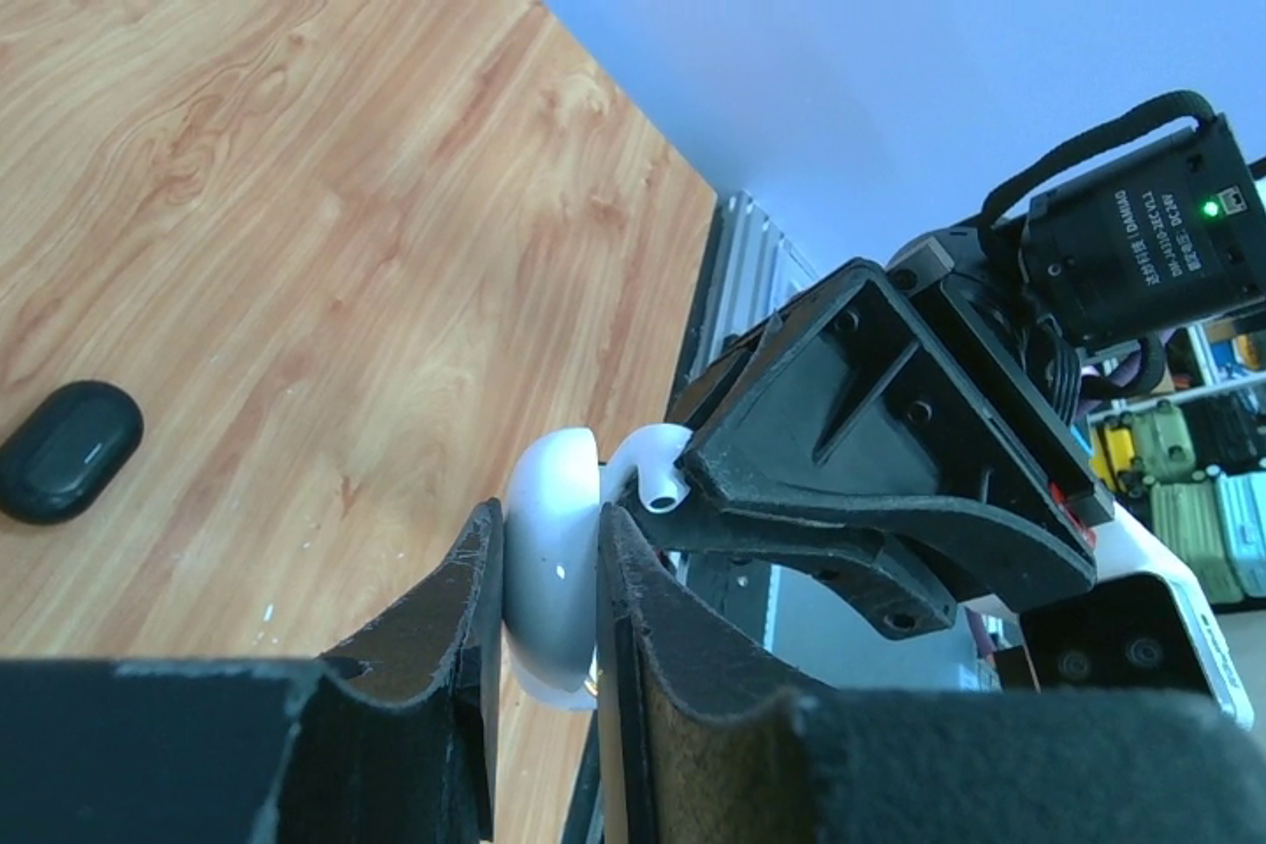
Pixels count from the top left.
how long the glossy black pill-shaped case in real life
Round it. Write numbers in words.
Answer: Six centimetres
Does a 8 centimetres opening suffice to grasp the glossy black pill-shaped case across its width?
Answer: Yes
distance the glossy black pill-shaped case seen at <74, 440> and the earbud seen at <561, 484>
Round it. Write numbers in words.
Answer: Twenty-six centimetres
